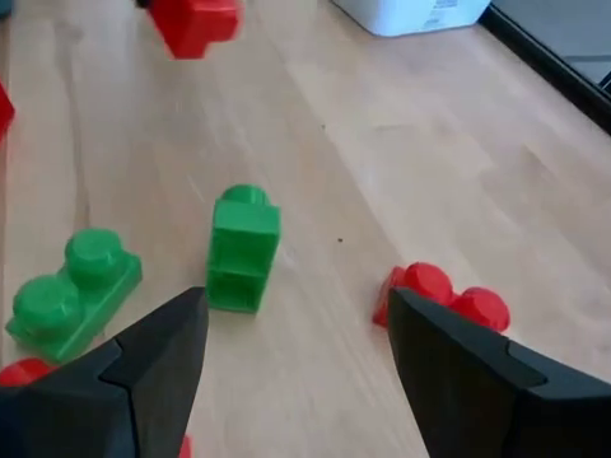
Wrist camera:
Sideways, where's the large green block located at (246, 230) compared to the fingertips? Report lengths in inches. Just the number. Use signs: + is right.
-0.6
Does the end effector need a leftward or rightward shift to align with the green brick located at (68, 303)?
left
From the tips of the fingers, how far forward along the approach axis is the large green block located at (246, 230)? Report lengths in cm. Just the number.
8.1
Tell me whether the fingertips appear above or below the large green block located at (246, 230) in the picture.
Below.
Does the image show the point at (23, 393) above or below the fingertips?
Below.
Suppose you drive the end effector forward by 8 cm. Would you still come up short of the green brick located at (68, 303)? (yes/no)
No.
